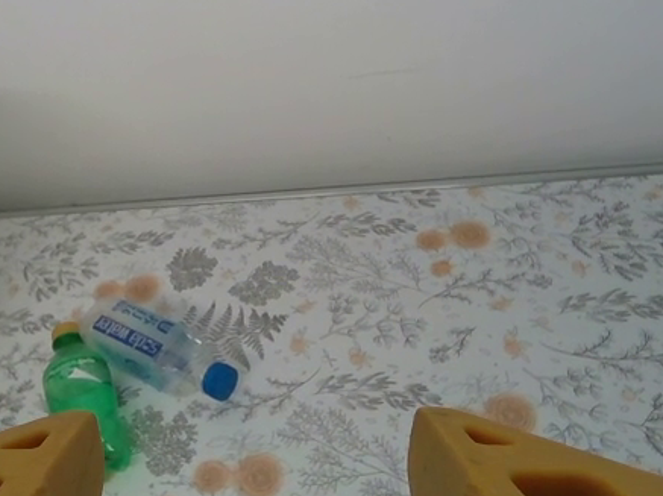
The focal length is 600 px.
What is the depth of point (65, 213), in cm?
77.9
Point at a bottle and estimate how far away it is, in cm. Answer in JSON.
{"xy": [76, 379], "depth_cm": 52.8}
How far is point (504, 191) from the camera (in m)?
0.663
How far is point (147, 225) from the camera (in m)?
0.734
